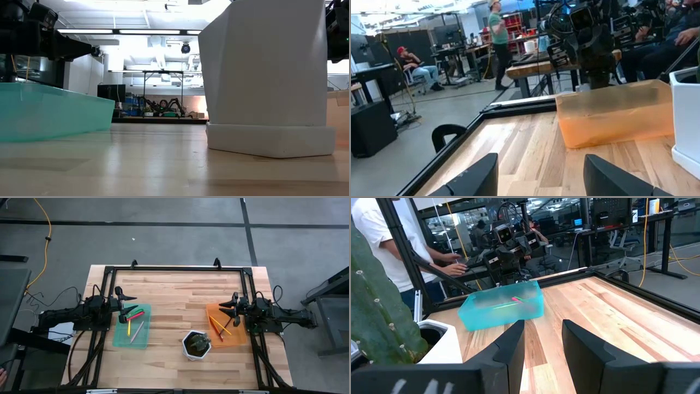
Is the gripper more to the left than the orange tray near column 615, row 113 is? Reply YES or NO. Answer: YES.
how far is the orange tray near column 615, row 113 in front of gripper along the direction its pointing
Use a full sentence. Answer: The along-axis distance from the fingertips to the orange tray near column 615, row 113 works out to 366mm.
